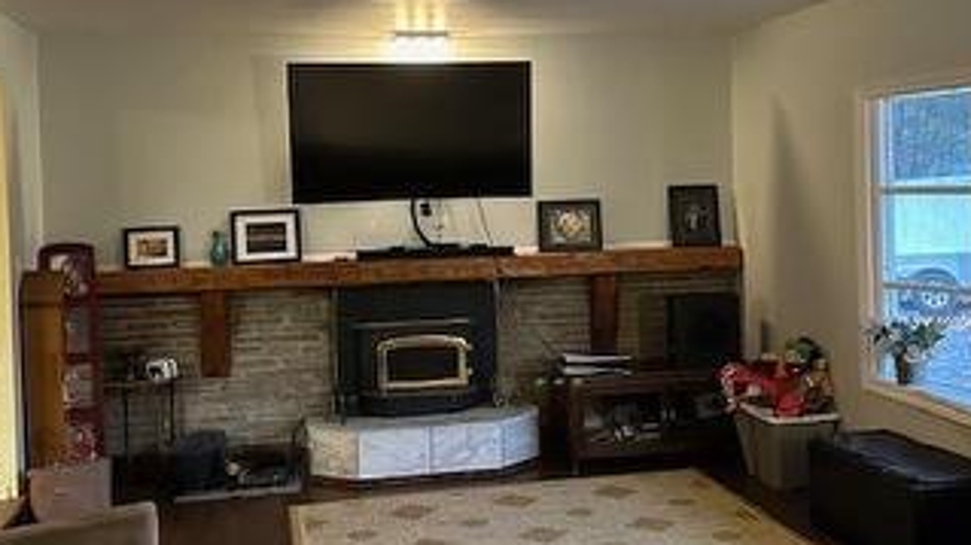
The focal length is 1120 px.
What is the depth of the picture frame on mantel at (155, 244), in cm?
627.7
